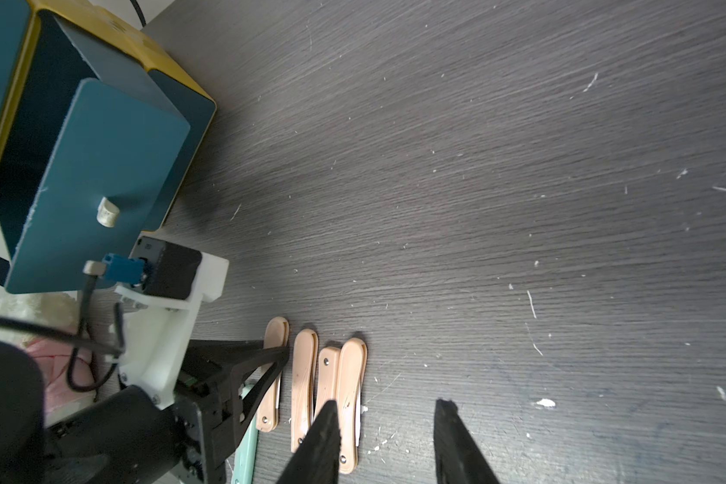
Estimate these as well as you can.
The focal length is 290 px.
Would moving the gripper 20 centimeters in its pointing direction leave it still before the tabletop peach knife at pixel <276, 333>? no
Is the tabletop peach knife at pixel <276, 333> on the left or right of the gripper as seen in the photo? Compared with the jaws, the tabletop peach knife at pixel <276, 333> is off to the left.
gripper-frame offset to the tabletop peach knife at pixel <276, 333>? The fingertips will meet the tabletop peach knife at pixel <276, 333> after a gripper-frame move of 11.8 centimeters to the left, 11.0 centimeters down and 15.7 centimeters forward.
